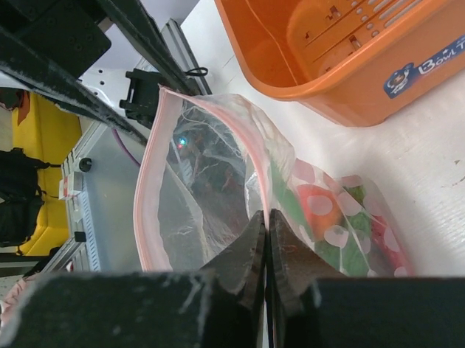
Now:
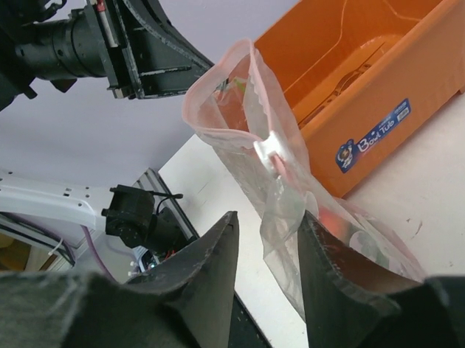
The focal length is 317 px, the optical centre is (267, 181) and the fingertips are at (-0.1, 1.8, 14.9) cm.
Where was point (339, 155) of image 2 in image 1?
[389, 82]
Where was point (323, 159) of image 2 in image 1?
[366, 91]
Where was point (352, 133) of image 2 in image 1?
[411, 58]
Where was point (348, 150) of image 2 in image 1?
[404, 74]
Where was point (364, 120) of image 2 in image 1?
[432, 42]
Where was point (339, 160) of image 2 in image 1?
[389, 87]
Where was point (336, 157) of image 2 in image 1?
[385, 84]
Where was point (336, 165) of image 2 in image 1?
[384, 92]
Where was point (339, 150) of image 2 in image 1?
[390, 78]
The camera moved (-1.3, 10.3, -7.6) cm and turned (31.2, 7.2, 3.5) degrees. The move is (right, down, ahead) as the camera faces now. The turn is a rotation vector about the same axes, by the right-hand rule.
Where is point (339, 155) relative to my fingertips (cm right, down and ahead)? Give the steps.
Same point in image 1: (389, 82)
Lens distortion: small
Corrected for the turn = (389, 82) rotated by (-31.2, -7.2, -3.5) degrees = (342, 254)
Shift in y = 254 − 155 = 99 px
Pixels from centre = 254 − 181 = 73 px
Depth = (focal length × move down − pixels from centre × move ahead) ÷ shift = (317 × 10.3 − 73 × (-7.6)) ÷ 99 = (3265.1 − (-554.8)) ÷ 99 = 3819.9 ÷ 99 = 38.6 cm
Right of the camera = (x − centre x) × depth ÷ focal length = (339 − 267) × 38.6 ÷ 317 = 8.8 cm
Down from the camera = (y − centre y) × depth ÷ focal length = (155 − 181) × 38.6 ÷ 317 = -3.2 cm
Offset = (right, down, depth) − fingertips = (8.8, -3.2, 38.6) − (-0.1, 1.8, 14.9) = (8.9, -5.0, 23.7) cm
Between the fingers? no
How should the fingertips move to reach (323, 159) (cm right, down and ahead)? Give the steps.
Same point in image 1: (366, 91)
Lens distortion: small
Corrected for the turn = (366, 91) rotated by (-31.2, -7.2, -3.5) degrees = (322, 264)
Shift in y = 264 − 159 = 105 px
Pixels from centre = 264 − 181 = 83 px
Depth = (focal length × move down − pixels from centre × move ahead) ÷ shift = (317 × 10.3 − 83 × (-7.6)) ÷ 105 = (3265.1 − (-630.8)) ÷ 105 = 3895.9 ÷ 105 = 37.1 cm
Right of the camera = (x − centre x) × depth ÷ focal length = (323 − 267) × 37.1 ÷ 317 = 6.6 cm
Down from the camera = (y − centre y) × depth ÷ focal length = (159 − 181) × 37.1 ÷ 317 = -2.6 cm
Offset = (right, down, depth) − fingertips = (6.6, -2.6, 37.1) − (-0.1, 1.8, 14.9) = (6.7, -4.4, 22.2) cm
Between the fingers? no
